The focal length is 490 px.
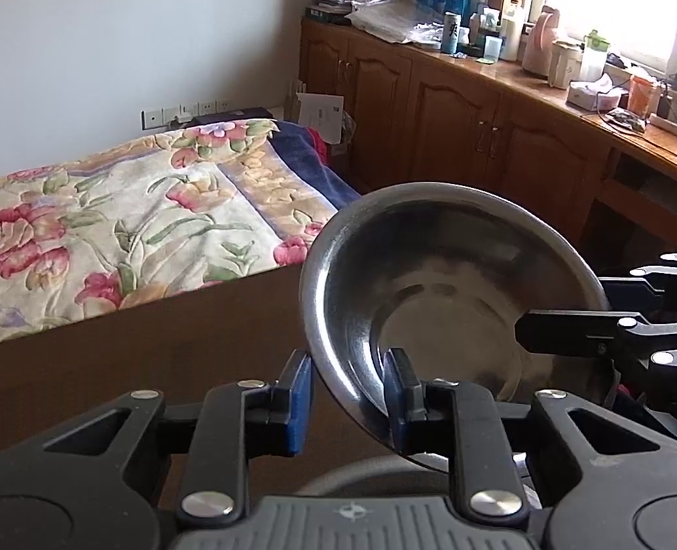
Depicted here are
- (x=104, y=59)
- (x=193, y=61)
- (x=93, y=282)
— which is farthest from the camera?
(x=193, y=61)

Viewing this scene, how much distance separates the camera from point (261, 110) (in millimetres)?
2091

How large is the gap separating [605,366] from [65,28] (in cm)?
198.7

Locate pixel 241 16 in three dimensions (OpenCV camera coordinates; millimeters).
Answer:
(-418, -1085, 1833)

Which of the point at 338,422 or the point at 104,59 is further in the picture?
the point at 104,59

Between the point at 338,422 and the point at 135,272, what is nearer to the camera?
the point at 338,422

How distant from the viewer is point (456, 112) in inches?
56.37

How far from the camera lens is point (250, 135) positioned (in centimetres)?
129.2

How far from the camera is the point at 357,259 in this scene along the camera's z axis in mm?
199

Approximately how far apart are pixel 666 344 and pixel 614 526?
11.8cm

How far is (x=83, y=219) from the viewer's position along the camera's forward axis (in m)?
0.958

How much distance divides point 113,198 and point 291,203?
41.5cm

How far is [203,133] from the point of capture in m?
1.286

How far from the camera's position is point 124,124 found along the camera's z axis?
183.9cm

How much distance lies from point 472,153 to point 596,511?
4.861ft

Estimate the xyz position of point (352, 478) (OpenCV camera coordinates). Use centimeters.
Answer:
(0.6, 10.4, 23.4)

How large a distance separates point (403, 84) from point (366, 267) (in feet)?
5.080

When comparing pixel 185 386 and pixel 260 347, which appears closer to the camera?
pixel 185 386

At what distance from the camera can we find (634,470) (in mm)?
63

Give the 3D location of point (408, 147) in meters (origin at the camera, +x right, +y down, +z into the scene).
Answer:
(0.243, -0.446, 1.669)

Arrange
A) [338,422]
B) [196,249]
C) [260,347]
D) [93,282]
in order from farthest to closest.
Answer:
[196,249], [93,282], [260,347], [338,422]

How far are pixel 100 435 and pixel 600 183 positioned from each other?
49.58 inches

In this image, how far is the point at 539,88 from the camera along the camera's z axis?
1256 mm
